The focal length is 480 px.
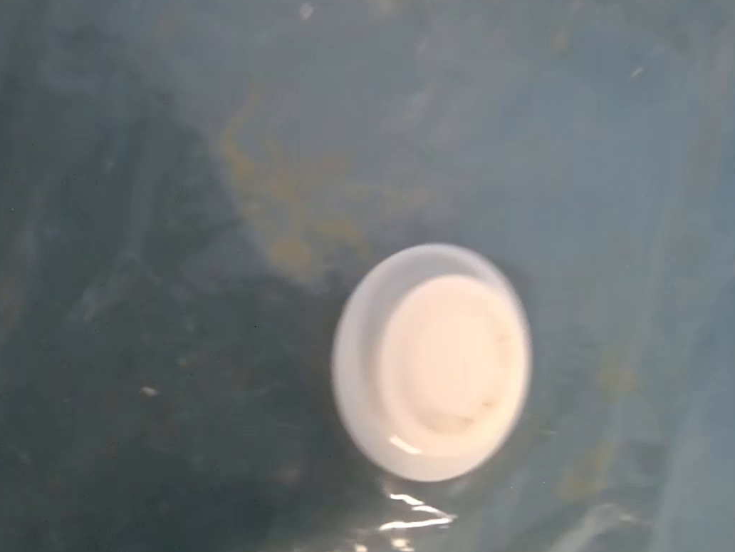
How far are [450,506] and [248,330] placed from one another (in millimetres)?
67

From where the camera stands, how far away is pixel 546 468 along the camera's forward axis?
0.437ft

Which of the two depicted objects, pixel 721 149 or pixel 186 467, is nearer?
pixel 186 467

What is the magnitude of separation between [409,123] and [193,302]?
67 millimetres

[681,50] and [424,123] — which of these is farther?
[681,50]

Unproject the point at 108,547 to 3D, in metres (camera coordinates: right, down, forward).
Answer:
(-0.052, 0.051, 0.090)

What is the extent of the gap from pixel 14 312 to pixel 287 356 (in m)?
0.052

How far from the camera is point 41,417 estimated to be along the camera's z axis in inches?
3.47

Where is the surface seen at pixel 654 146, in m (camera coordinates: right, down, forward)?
(0.093, -0.038, 0.160)

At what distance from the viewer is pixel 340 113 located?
0.117 meters

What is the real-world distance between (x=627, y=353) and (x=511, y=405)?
4.8cm

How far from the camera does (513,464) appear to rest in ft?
0.422

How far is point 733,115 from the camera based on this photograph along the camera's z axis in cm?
17.9

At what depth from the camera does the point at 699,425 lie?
16.0 cm

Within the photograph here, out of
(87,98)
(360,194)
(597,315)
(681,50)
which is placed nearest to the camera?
(87,98)

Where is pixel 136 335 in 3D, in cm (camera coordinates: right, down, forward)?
(-4.7, 1.2, 9.6)

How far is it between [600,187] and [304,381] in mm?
106

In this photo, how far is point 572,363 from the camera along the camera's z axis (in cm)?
13.9

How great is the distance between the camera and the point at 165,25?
10.3 centimetres

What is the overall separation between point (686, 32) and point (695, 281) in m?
0.079

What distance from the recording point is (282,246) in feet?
0.357

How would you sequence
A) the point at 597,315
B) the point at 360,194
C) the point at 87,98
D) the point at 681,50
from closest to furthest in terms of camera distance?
the point at 87,98 < the point at 360,194 < the point at 597,315 < the point at 681,50
